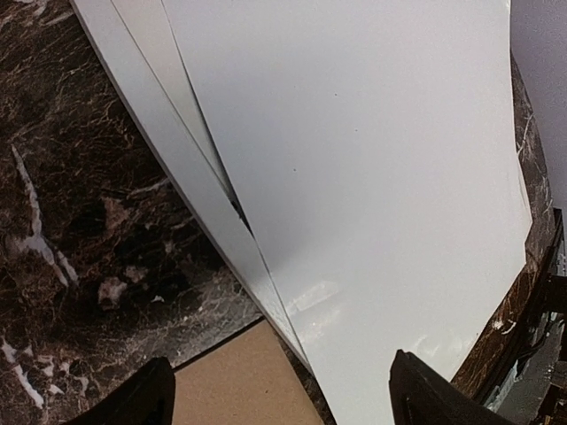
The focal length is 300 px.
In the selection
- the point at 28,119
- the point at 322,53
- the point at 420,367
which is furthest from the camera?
the point at 322,53

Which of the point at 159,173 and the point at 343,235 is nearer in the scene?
the point at 159,173

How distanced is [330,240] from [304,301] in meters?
0.04

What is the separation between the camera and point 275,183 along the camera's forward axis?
0.513 ft

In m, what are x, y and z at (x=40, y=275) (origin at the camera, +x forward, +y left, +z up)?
(0.106, 0.106, -0.028)

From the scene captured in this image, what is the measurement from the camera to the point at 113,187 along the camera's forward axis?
12.3cm

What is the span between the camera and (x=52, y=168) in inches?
4.33

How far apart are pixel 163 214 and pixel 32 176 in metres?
0.07

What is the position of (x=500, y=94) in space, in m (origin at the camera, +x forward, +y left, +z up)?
(0.296, -0.290, 0.153)

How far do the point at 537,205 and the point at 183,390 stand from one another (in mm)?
518

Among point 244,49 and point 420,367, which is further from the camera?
point 244,49

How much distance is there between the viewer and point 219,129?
143 mm

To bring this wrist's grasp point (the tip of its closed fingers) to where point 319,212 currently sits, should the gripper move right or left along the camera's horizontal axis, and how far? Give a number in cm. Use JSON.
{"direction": "right", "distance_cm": 2.2}

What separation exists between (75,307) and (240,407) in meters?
0.10

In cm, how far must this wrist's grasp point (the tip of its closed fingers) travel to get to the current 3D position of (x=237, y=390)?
7.0

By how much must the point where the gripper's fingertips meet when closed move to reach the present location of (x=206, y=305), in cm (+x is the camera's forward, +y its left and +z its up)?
(4.9, 3.6, 0.9)

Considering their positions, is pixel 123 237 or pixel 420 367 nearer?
pixel 420 367

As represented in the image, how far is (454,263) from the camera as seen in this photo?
0.23 metres

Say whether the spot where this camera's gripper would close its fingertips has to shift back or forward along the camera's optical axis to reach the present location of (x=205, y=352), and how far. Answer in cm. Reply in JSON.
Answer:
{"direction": "forward", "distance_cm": 4.8}

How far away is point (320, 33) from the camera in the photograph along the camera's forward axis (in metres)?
0.17

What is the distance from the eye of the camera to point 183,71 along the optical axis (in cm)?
13.5

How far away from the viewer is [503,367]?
0.31 meters

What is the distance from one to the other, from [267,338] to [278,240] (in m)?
0.05

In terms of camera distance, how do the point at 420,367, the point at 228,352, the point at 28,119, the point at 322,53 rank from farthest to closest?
the point at 322,53 > the point at 228,352 > the point at 28,119 > the point at 420,367

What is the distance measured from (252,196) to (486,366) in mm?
359

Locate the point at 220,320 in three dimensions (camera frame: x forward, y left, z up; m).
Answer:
(0.144, 0.028, -0.053)

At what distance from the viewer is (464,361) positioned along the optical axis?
250 millimetres
